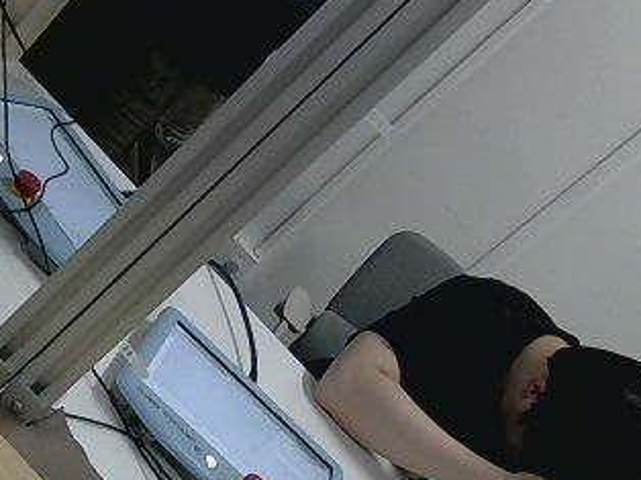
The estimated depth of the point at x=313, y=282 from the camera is 103 inches.
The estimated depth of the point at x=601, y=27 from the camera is 92 inches.
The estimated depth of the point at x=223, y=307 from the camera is 50 inches.
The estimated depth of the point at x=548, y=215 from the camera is 97 inches.
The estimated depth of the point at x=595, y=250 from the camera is 97 inches.
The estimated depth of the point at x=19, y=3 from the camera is 48 inches.
